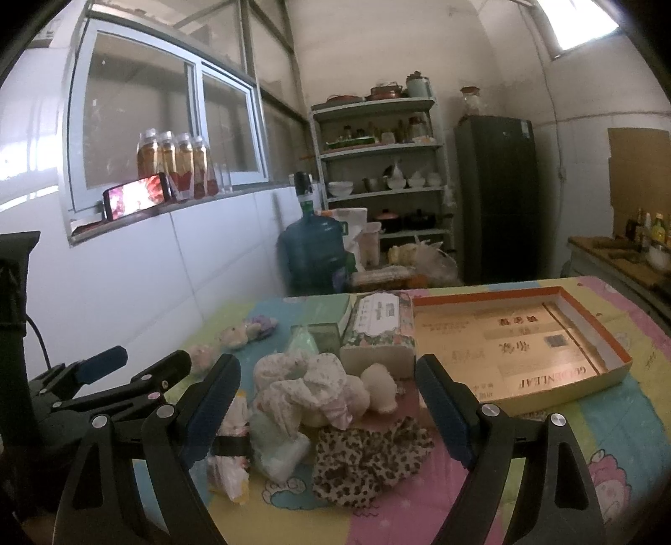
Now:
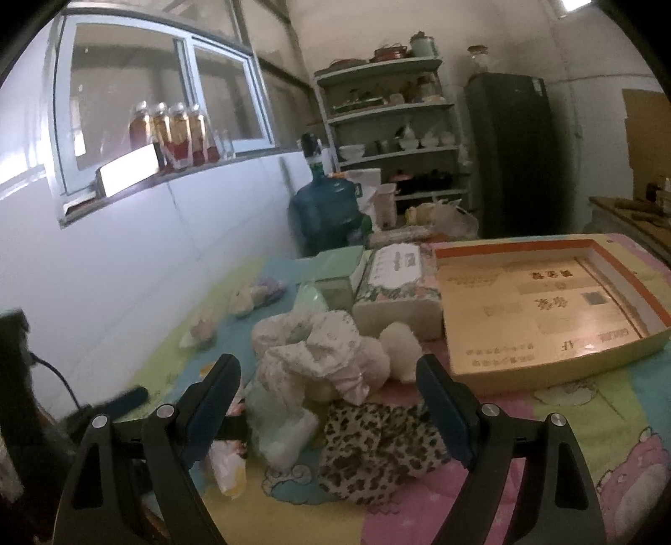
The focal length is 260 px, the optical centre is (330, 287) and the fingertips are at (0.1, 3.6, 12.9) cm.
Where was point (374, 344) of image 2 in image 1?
[357, 382]
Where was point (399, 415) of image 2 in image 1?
[377, 438]
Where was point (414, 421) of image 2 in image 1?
[388, 443]
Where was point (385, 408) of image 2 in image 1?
[365, 432]
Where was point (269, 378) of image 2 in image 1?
[273, 406]
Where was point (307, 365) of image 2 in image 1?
[306, 398]
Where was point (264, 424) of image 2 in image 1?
[265, 445]
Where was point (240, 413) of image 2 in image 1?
[244, 435]
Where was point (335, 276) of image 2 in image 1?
[325, 322]
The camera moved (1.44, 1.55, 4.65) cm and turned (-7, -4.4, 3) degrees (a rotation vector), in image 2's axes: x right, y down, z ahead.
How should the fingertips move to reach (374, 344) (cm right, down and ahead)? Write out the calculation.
Match in image 1: (357, 382)
Lens distortion: small
Corrected for the turn = (357, 382) rotated by (7, 4.4, -3) degrees = (380, 346)
Parallax in x = 380 - 374 = 6 px, too small to triangulate
Depth: about 20.8 cm
Right of the camera: about 3.7 cm
Down from the camera: about 4.8 cm
Offset = (right, down, depth) - fingertips = (3.7, 4.8, 20.8) - (0.1, 3.6, 12.9) = (3.6, 1.2, 7.9) cm
Between the fingers? no
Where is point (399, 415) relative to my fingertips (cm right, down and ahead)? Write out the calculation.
Match in image 1: (377, 438)
Lens distortion: too large to triangulate
Depth: about 16.0 cm
Right of the camera: about 4.8 cm
Down from the camera: about 8.9 cm
Offset = (right, down, depth) - fingertips = (4.8, 8.9, 16.0) - (0.1, 3.6, 12.9) = (4.7, 5.3, 3.1) cm
Between the fingers? no
